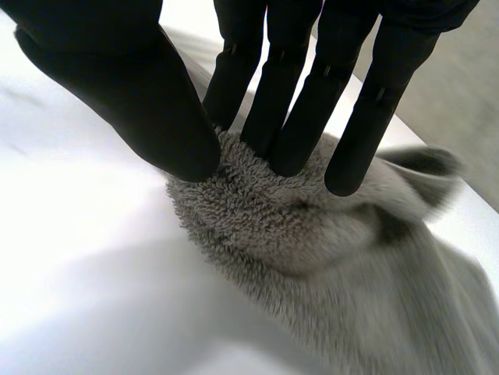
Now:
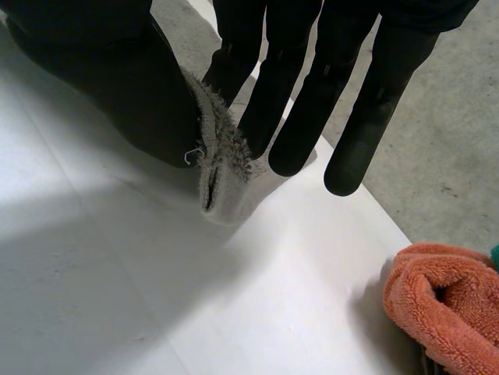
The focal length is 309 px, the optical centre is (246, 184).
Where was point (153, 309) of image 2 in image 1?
out of view
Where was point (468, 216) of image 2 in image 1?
out of view
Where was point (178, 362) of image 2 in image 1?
out of view
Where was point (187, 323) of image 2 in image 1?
out of view
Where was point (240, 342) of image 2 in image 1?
out of view
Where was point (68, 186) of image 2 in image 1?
out of view
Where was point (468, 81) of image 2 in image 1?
out of view
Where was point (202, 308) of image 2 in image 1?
out of view
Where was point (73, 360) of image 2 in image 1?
out of view
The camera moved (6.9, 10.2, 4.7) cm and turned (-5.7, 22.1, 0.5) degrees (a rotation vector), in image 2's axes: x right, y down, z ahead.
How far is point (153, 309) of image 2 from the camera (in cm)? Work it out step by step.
Same point in image 1: out of view, so can't triangulate
Estimated depth ≈ 13.6 cm
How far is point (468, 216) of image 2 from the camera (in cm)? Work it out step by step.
Same point in image 1: out of view, so can't triangulate
Estimated depth ≈ 52.8 cm
